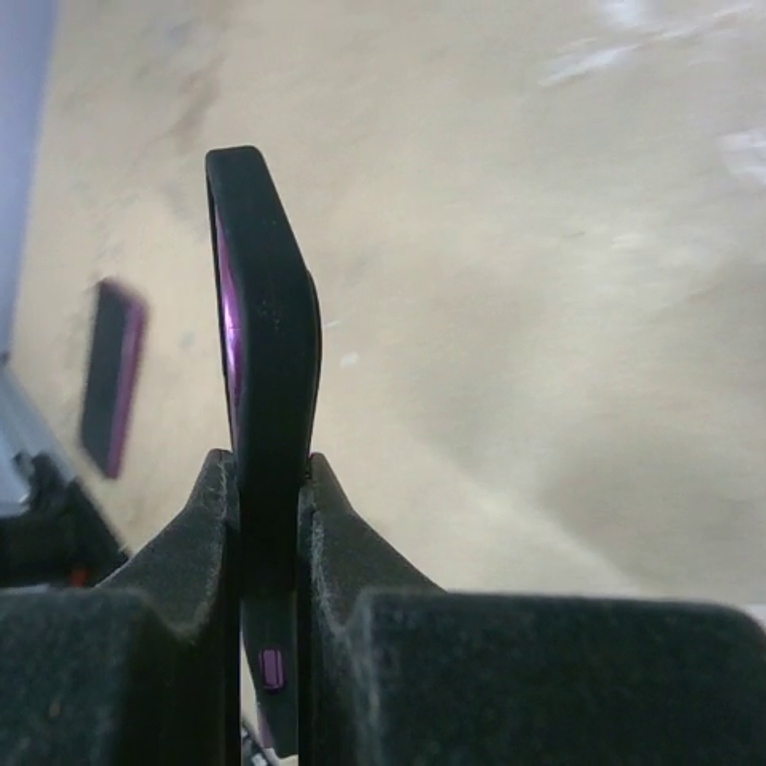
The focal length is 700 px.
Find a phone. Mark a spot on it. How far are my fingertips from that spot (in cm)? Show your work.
Where the fingertips would meet: at (272, 465), depth ≈ 15.0 cm
Phone: at (118, 318), depth ≈ 50.6 cm
Ahead = object depth − fingertip depth = 50.6 − 15.0 = 35.6 cm
Right of the fingertips ≈ -11.6 cm
Down from the fingertips ≈ -7.1 cm
Distance = √(ahead² + right² + down²) = √(35.6² + (-11.6)² + (-7.1)²) = 38.1 cm
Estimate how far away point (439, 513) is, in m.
0.291
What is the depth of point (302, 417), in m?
0.102
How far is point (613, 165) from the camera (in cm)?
22.9
